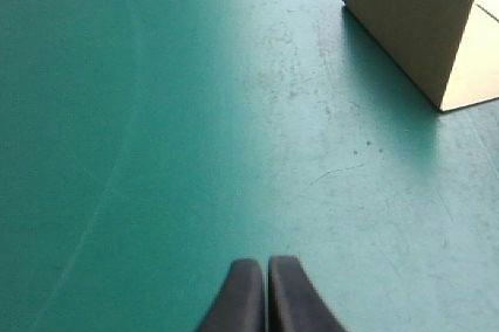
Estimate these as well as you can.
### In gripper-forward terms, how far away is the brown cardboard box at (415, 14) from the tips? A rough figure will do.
0.32 metres.

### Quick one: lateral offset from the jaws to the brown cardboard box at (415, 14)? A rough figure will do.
Right: 0.11 metres.

